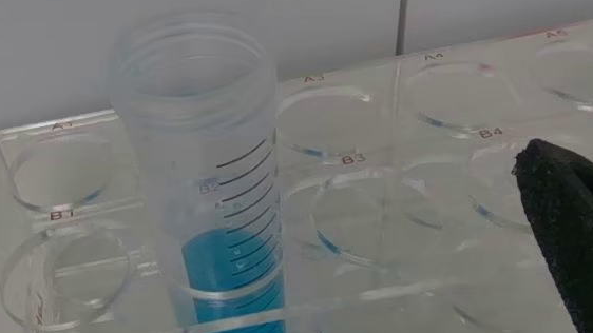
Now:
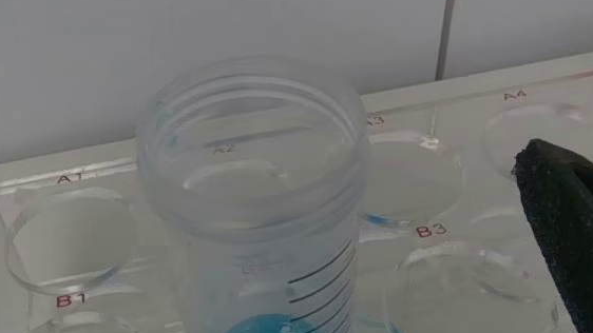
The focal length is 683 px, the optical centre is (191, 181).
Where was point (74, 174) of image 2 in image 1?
[66, 123]
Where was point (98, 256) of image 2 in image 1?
[85, 185]
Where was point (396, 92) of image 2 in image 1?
[339, 55]
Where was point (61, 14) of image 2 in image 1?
out of view
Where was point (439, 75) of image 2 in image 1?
[377, 41]
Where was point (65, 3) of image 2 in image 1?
out of view
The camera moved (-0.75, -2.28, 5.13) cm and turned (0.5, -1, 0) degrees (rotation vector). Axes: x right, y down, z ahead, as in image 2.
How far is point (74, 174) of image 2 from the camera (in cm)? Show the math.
In image 1: (66, 123)
Lens distortion: small
With the camera's turn undone = (66, 123) rotated by (-0.5, 1, 0) degrees = (78, 129)
Parallax in y = 129 − 174 = -45 px
Pixels from centre = 129 − 181 = -52 px
Depth = (focal length × move down − pixels from centre × move ahead) ÷ parallax = (683 × (-2.28) − (-52) × 5.13) ÷ (-45) = (-1557.24 − (-266.76)) ÷ (-45) = -1290.48 ÷ (-45) = 28.7 cm
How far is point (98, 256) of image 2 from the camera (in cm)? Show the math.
In image 1: (85, 185)
Lens distortion: small
With the camera's turn undone = (85, 185) rotated by (-0.5, 1, 0) degrees = (97, 191)
Parallax in y = 191 − 256 = -65 px
Pixels from centre = 191 − 181 = 10 px
Depth = (focal length × move down − pixels from centre × move ahead) ÷ parallax = (683 × (-2.28) − 10 × 5.13) ÷ (-65) = (-1557.24 − 51.3) ÷ (-65) = -1608.54 ÷ (-65) = 24.7 cm
